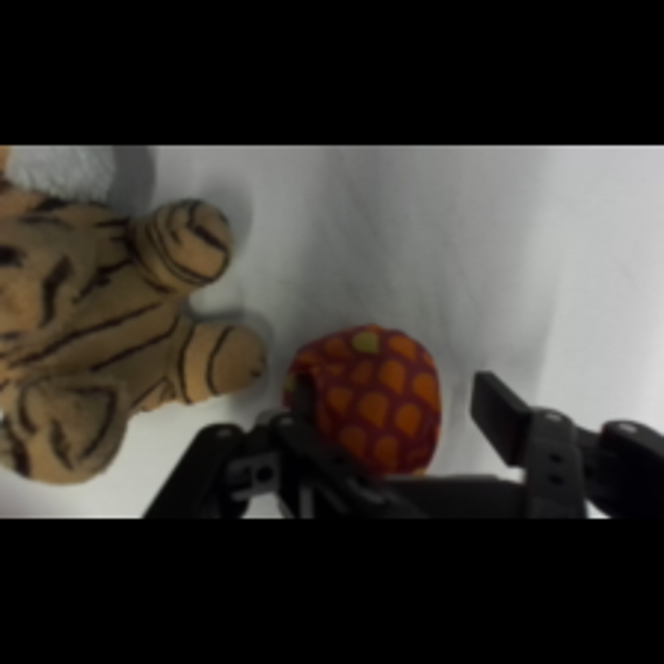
(1) Is the striped tiger plush at column 105, row 342 farther from the camera than the spot at pixel column 463, row 306, or is it the other way around?
Solution: spot at pixel column 463, row 306
(2) Determine the additional camera distance of the spot at pixel column 552, row 277 over the red ball at column 369, row 398. Measure in cm. Just the number.
Solution: 4.7
(3) Relative to the camera, is the spot at pixel column 206, row 208 nearer than the spot at pixel column 484, row 457? Write 1 for yes and 0 for no.
Solution: 1
(4) Distance between the red ball at column 369, row 398 and the striped tiger plush at column 105, row 342 please
Measure in cm. Just the number.
Solution: 9.0
